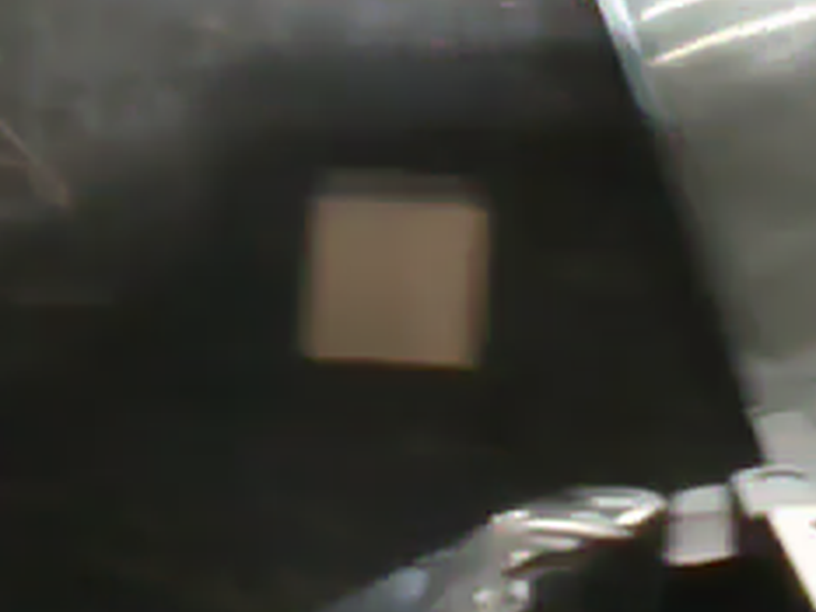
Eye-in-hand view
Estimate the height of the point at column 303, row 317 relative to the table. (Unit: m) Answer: It's 0.000 m up.
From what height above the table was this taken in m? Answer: It's 0.369 m up.
